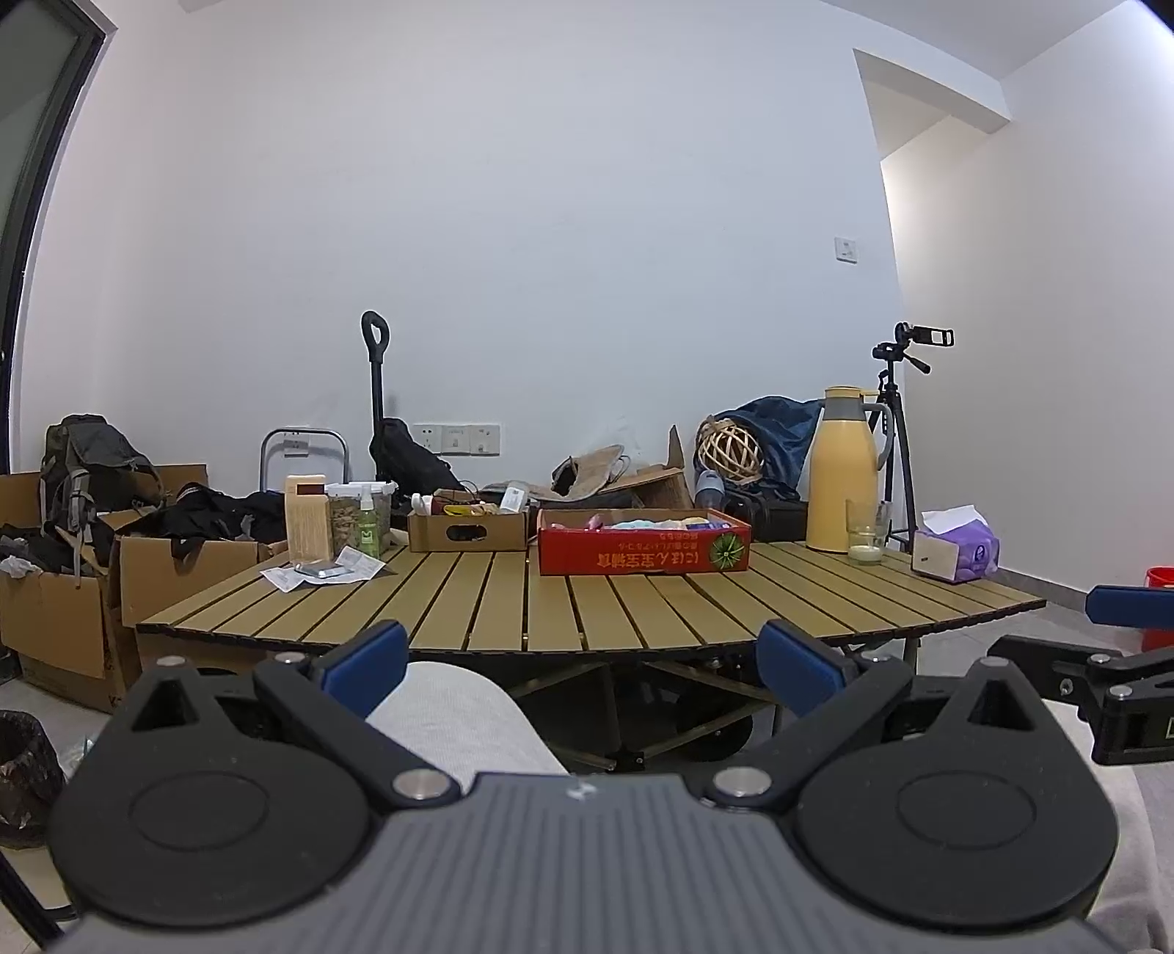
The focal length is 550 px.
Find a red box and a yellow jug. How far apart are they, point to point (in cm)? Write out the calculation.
Red box: at (569, 551), depth ≈ 79.6 cm
Yellow jug: at (845, 461), depth ≈ 91.2 cm
Difference across the image ≈ 51.4 cm
Depth difference = 91.2 − 79.6 = 11.6 cm
Total distance = √(difference across the image² + depth difference²) = √(51.4² + 11.6²) = 52.7 cm
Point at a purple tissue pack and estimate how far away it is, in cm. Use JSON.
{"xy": [963, 555], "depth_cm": 66.4}
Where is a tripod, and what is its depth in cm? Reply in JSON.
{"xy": [890, 352], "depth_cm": 134.7}
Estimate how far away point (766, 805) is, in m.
0.056
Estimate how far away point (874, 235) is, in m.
1.618
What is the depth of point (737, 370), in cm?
160.6
